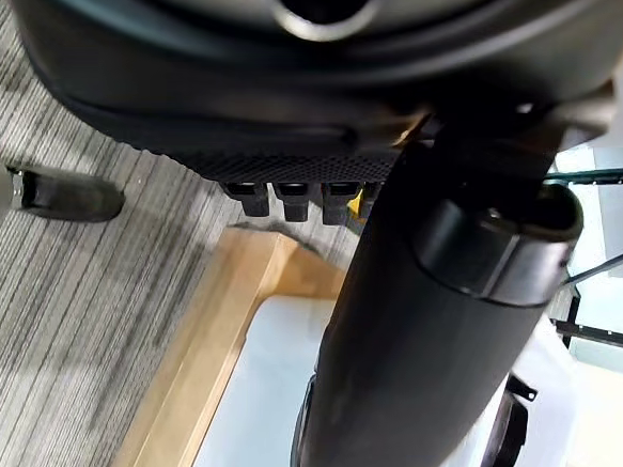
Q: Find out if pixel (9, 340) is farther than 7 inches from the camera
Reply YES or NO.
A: YES.
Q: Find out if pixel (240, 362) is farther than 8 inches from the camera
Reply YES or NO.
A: YES.
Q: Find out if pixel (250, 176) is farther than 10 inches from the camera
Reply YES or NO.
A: NO.
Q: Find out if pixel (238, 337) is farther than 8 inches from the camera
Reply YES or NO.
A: YES.
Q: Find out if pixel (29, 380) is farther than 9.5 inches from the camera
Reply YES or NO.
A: YES.
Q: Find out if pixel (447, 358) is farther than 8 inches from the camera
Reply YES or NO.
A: NO.
